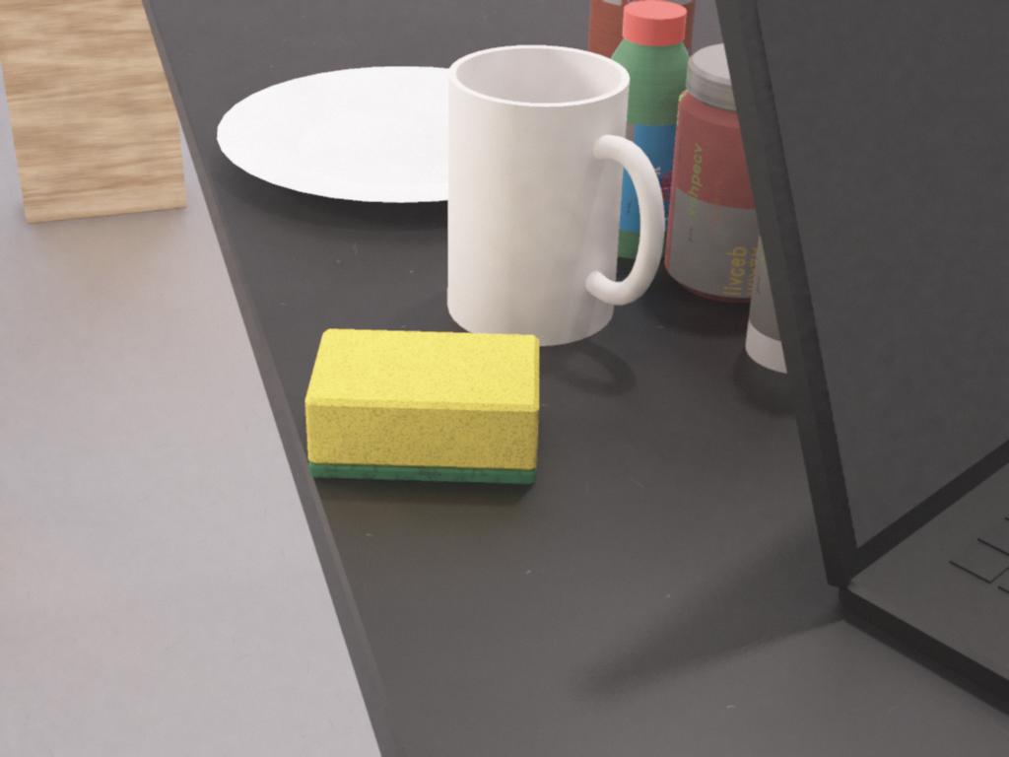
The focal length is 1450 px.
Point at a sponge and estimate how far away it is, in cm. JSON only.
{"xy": [424, 407], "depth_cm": 54.7}
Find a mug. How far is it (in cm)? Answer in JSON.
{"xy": [543, 193], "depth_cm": 61.9}
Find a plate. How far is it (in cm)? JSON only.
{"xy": [348, 134], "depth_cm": 86.4}
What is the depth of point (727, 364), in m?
0.648
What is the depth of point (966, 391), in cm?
54.0
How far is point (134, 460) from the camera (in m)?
2.234
